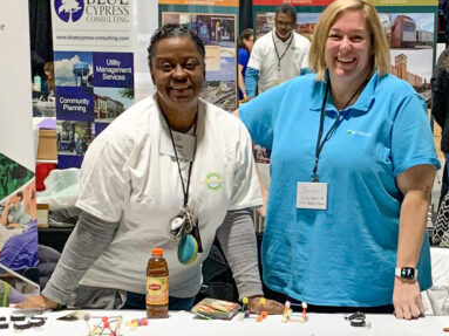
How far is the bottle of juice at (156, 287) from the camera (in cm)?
176.8
